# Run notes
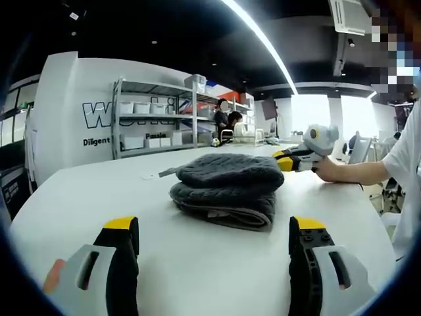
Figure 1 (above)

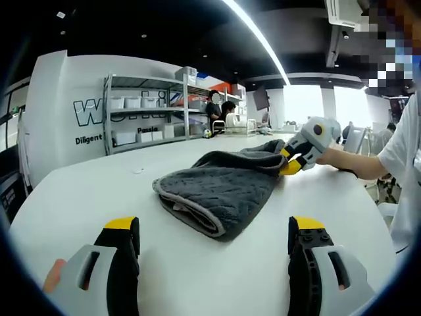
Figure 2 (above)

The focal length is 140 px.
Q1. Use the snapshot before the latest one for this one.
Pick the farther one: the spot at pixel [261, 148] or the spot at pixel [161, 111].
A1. the spot at pixel [161, 111]

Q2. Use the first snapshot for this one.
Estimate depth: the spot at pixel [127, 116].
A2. about 70.7 inches

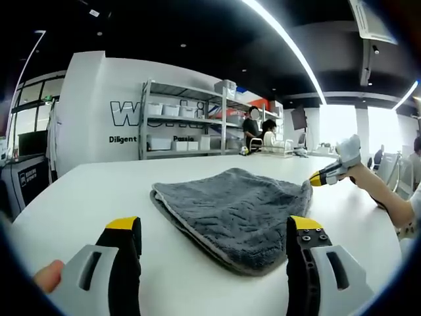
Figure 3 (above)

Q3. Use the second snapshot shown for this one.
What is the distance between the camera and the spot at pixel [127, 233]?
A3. about 3.0 inches

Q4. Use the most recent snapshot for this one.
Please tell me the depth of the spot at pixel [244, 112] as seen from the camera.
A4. about 158.8 inches

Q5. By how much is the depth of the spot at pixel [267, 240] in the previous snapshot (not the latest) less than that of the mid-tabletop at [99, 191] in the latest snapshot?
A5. 6.2 inches

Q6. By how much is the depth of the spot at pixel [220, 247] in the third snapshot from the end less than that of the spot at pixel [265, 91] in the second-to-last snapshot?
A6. 72.9 inches

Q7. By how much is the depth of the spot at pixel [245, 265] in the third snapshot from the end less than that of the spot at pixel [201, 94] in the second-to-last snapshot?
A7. 136.1 inches

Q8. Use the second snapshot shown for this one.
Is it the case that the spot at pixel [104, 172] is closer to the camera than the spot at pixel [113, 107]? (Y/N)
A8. Y

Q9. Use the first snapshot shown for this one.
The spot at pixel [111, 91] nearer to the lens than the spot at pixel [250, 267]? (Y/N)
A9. N

